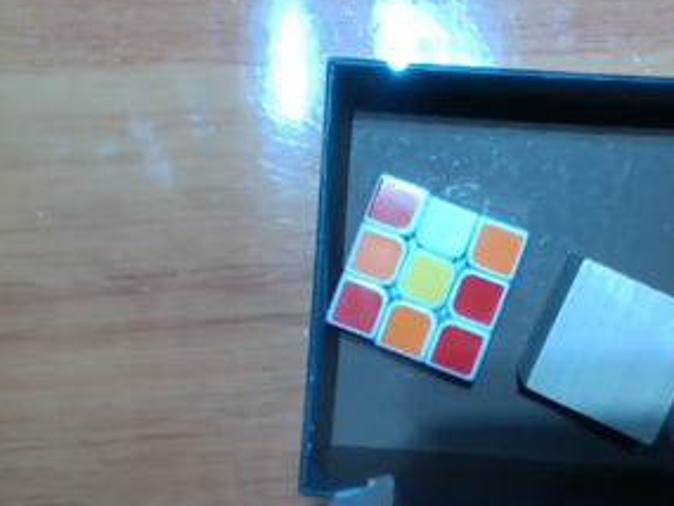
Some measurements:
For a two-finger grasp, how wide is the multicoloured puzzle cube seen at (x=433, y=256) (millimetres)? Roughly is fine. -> 54
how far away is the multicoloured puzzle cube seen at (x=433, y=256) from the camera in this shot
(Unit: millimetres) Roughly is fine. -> 363
